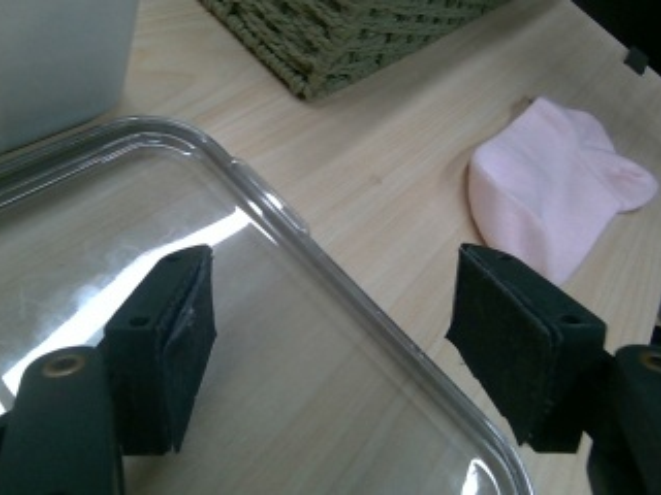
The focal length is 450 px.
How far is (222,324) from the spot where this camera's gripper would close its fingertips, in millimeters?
48

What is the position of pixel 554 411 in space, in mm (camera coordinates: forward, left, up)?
(74, -35, -26)

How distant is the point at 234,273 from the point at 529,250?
0.133 meters

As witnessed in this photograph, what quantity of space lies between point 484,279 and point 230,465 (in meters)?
0.086

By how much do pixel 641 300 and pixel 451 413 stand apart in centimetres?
15.7

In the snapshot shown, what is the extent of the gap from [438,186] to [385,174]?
3.1 centimetres

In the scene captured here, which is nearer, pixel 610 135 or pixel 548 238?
pixel 548 238

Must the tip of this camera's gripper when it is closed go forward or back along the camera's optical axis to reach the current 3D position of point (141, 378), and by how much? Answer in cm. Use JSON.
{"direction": "back", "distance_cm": 4.8}

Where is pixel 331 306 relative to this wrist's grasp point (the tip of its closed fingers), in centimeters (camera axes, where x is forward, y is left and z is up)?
(4.9, 0.0, -1.4)

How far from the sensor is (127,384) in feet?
0.217

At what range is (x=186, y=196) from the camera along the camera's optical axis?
15.8 centimetres

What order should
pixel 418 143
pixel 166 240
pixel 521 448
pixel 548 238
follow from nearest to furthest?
1. pixel 166 240
2. pixel 521 448
3. pixel 548 238
4. pixel 418 143

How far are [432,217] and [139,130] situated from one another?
13.3cm

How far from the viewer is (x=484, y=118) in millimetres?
277

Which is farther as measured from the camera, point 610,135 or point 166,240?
point 610,135

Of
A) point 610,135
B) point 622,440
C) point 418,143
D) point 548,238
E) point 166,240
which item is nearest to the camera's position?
point 622,440

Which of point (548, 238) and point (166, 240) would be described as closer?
point (166, 240)

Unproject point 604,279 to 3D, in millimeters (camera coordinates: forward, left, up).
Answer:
(249, -144, -17)

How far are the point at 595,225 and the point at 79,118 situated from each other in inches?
10.47

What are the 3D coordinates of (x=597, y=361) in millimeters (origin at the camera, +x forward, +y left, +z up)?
(71, -40, -17)

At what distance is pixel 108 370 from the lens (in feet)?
0.213

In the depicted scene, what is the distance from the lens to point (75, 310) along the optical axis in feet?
0.406

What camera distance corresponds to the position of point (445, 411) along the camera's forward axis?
0.162m

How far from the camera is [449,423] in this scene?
16.0 centimetres

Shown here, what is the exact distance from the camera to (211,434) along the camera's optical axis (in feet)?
0.409

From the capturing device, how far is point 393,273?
0.186 metres

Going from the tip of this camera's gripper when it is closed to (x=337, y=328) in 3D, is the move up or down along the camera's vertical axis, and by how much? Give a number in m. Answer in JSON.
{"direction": "down", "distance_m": 0.021}
